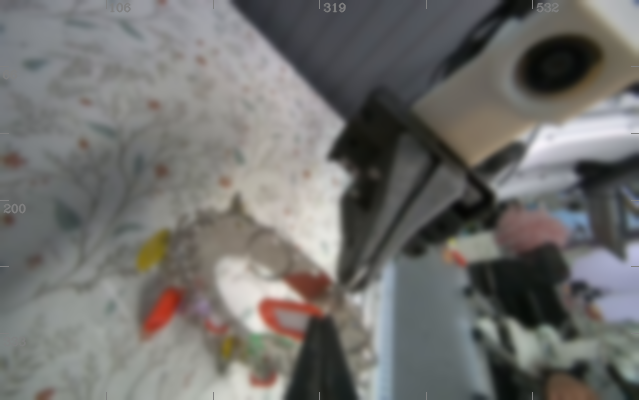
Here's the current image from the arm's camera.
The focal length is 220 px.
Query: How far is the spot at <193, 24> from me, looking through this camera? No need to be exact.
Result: 39 centimeters.
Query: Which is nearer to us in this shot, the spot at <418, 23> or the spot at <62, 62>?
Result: The spot at <62, 62>.
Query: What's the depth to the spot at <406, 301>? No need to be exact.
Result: 49 centimeters.
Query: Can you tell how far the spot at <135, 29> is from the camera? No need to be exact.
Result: 32 centimeters.
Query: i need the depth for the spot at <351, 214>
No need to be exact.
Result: 14 centimeters.
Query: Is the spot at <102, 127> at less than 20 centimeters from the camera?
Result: No.
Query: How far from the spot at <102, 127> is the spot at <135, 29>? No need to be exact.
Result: 17 centimeters.
